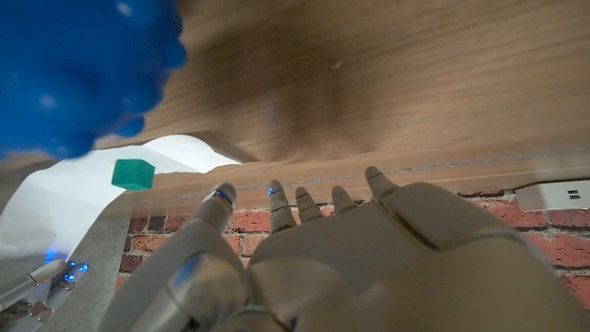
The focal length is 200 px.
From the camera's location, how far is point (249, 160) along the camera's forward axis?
0.757ft

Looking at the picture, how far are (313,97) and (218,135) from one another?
0.281ft

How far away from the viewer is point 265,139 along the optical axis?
178mm

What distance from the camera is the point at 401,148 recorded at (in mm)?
208

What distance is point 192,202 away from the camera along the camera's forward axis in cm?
48.9

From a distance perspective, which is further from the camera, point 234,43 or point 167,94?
point 167,94

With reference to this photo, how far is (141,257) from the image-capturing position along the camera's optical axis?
0.784 metres

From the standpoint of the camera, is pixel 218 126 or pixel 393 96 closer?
pixel 393 96

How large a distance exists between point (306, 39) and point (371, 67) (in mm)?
38

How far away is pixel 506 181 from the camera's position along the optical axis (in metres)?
0.371

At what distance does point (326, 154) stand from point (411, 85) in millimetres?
110

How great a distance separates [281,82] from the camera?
111 millimetres

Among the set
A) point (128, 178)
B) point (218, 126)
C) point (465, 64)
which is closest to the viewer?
point (465, 64)

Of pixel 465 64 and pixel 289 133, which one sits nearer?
pixel 465 64

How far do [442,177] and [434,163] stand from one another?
9.3 cm

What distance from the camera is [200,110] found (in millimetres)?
133

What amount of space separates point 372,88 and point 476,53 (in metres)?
0.046

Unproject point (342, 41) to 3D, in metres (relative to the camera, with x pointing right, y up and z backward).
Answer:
(0.022, 0.051, -0.088)

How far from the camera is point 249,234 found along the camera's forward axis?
25.31 inches

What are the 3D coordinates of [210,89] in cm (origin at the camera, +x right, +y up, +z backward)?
(-4.5, 4.2, -11.5)

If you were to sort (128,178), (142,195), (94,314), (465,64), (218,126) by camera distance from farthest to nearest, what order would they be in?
(94,314), (142,195), (128,178), (218,126), (465,64)

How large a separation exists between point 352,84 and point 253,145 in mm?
104

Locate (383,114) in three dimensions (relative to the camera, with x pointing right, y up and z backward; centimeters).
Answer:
(6.6, 3.7, -14.6)
